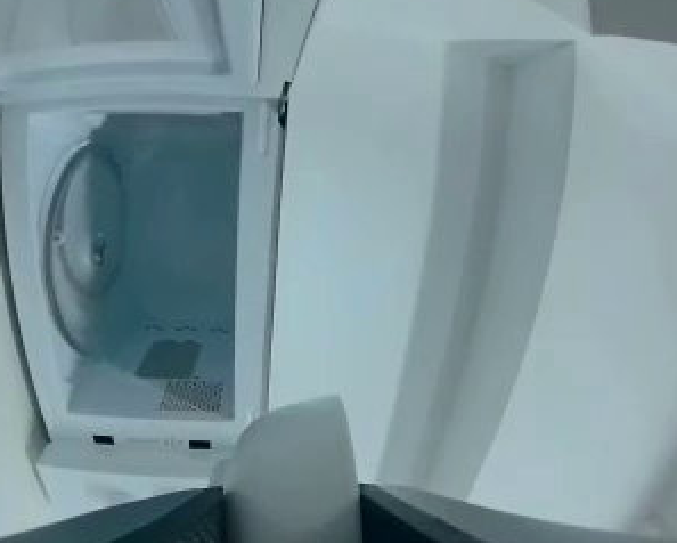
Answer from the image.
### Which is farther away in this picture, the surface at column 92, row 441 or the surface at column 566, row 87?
The surface at column 566, row 87.

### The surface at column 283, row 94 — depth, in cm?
Roughly 22.1 centimeters.

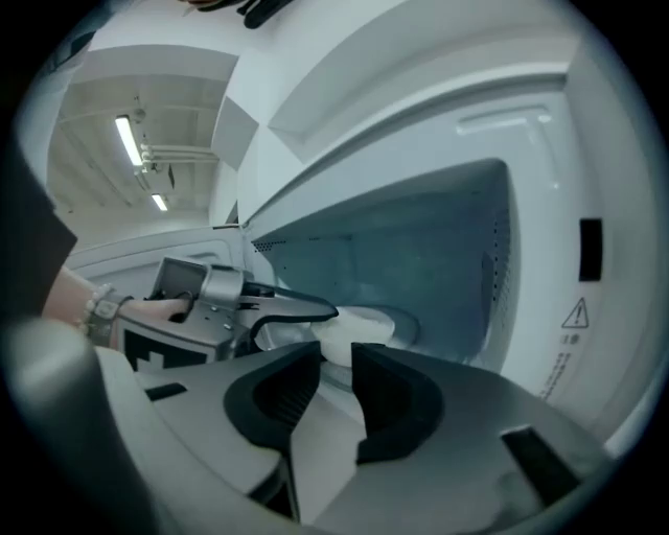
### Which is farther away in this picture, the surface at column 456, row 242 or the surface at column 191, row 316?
The surface at column 456, row 242.

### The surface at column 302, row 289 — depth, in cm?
Roughly 31.4 centimeters.

